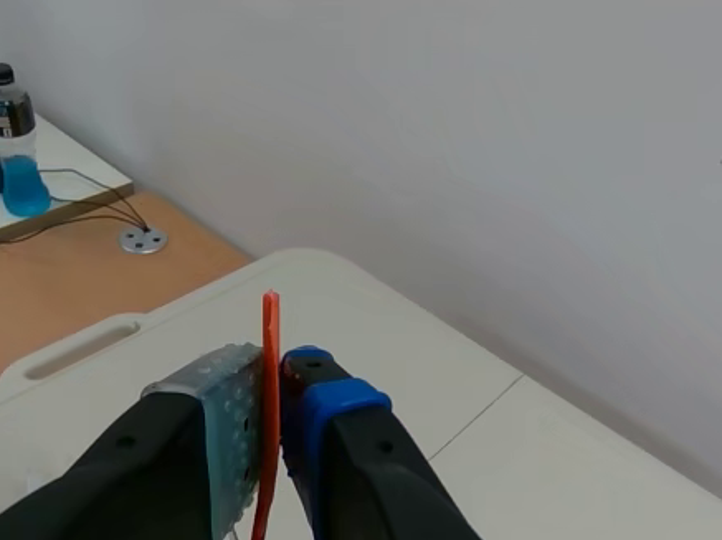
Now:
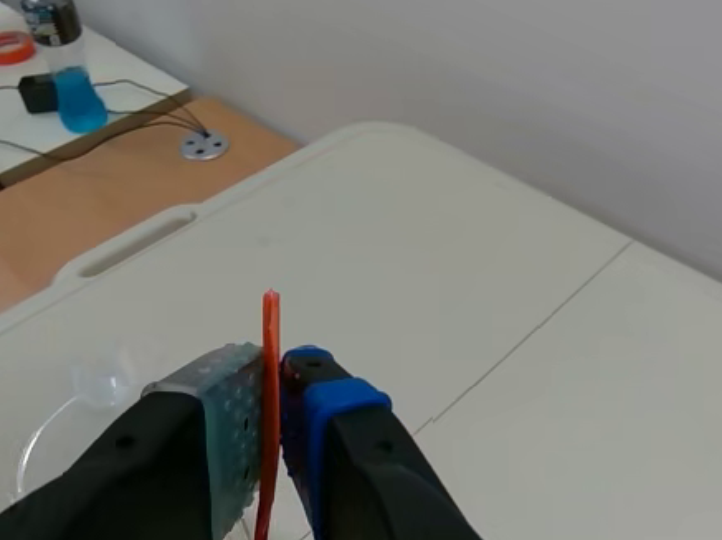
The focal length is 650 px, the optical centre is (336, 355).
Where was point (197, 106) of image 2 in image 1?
[138, 200]
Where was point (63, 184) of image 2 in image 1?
[1, 266]
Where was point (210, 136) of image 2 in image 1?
[150, 231]
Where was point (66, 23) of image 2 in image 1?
[21, 119]
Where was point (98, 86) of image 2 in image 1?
[43, 173]
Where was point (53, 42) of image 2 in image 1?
[6, 133]
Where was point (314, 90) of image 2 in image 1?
[253, 200]
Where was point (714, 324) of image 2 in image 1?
[587, 451]
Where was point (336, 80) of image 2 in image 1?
[273, 195]
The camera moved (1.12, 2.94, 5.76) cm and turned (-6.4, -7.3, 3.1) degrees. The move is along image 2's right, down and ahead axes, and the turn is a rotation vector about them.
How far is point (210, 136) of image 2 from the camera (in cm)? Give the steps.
Match in image 1: (150, 231)
Lens distortion: small
With the camera's turn undone = (150, 231) rotated by (6.4, 7.3, -3.1) degrees = (225, 167)
Parallax in y = 167 - 136 = 31 px
Pixels from centre = 167 - 355 = -188 px
Depth = (focal length * move down - pixels from centre * move ahead) / parallax = (650 * 2.94 - (-188) * 5.76) / 31 = (1911 - (-1082.88)) / 31 = 2993.88 / 31 = 96.6 cm
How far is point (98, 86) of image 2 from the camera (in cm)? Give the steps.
Match in image 1: (43, 173)
Lens distortion: small
With the camera's turn undone = (43, 173) rotated by (6.4, 7.3, -3.1) degrees = (118, 117)
Parallax in y = 117 - 86 = 31 px
Pixels from centre = 117 - 355 = -238 px
Depth = (focal length * move down - pixels from centre * move ahead) / parallax = (650 * 2.94 - (-238) * 5.76) / 31 = (1911 - (-1370.88)) / 31 = 3281.88 / 31 = 105.9 cm
